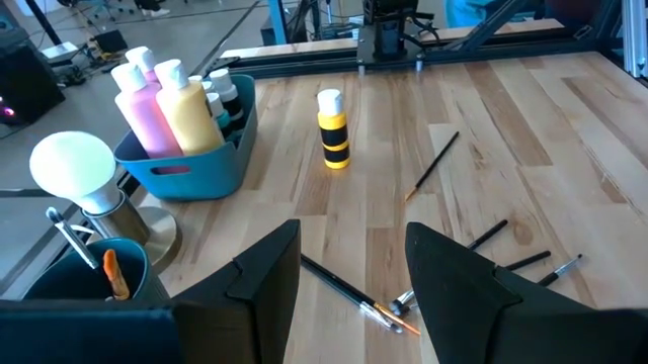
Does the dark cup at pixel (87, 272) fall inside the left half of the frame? Yes.
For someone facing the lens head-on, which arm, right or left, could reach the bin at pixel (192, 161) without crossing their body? Right.
